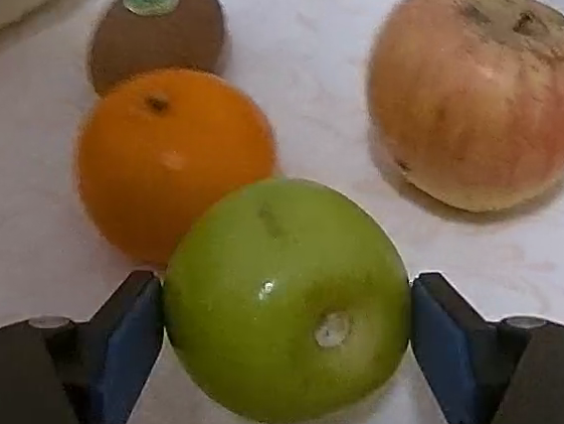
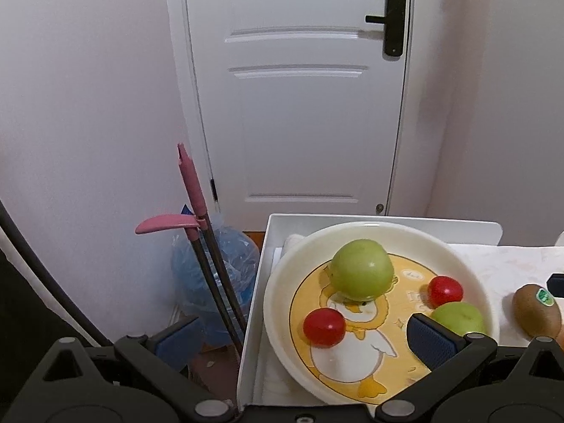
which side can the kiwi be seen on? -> right
